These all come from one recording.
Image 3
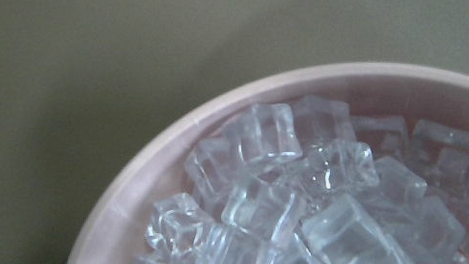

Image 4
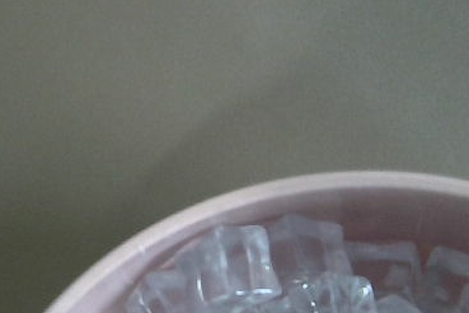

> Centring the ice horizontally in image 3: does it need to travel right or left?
Left.
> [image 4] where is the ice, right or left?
Right.
